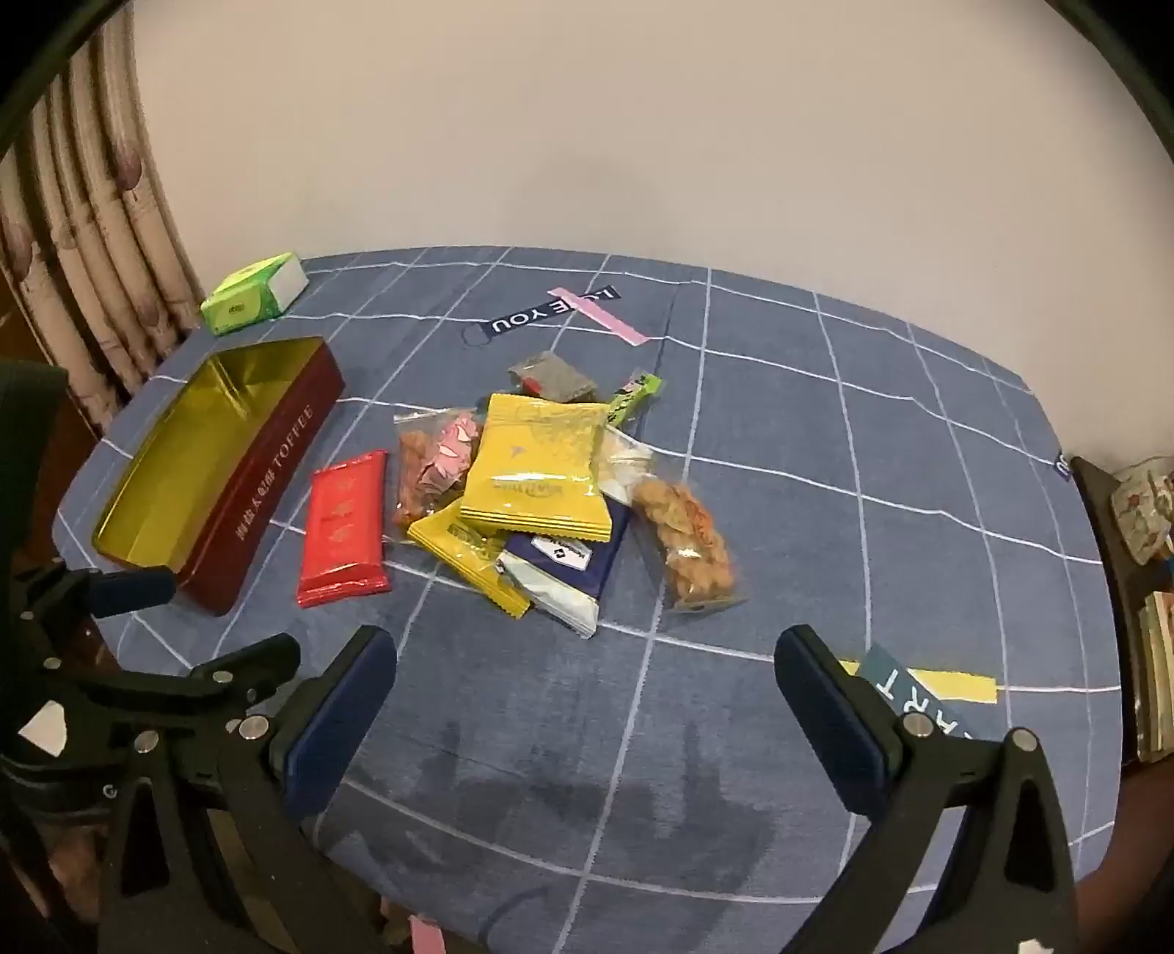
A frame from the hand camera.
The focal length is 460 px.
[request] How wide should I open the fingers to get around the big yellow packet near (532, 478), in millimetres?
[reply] ~60 millimetres.
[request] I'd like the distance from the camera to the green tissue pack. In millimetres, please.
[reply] ~421 millimetres.
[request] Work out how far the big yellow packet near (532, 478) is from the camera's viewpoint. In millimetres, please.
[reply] ~218 millimetres.
